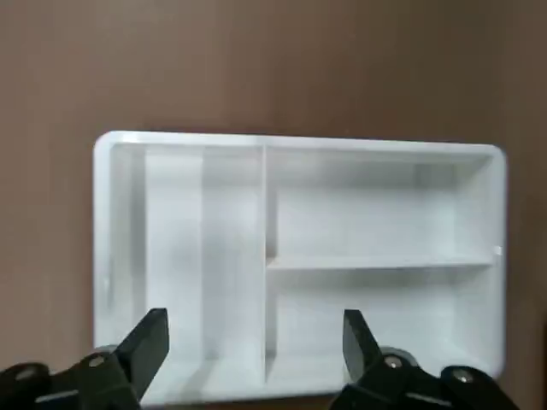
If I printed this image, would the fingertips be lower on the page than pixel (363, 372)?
No.
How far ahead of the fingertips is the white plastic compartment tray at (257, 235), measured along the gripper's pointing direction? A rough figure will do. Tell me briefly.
Around 62 millimeters to go.
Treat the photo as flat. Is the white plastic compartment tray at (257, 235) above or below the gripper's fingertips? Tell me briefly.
In the photo, the white plastic compartment tray at (257, 235) is above the gripper's fingertips.
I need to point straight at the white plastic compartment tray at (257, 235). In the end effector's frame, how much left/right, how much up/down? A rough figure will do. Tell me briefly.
Move the gripper 4 millimeters left and 27 millimeters up.
